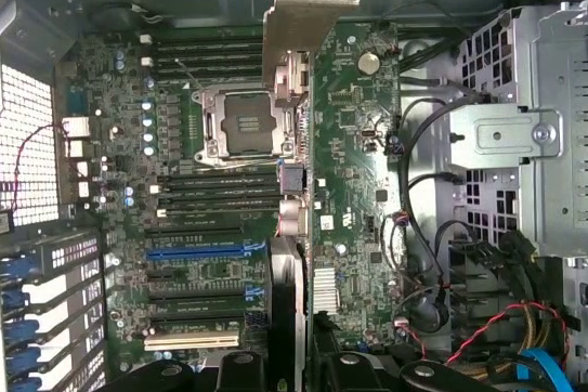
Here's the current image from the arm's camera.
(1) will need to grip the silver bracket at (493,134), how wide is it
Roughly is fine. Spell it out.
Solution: forty-eight millimetres
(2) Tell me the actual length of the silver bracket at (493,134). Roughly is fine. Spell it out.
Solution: eighty-five millimetres
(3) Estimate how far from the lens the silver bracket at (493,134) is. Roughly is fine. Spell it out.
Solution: three hundred twenty-one millimetres
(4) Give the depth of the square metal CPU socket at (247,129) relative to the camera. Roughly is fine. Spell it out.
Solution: three hundred ninety-three millimetres
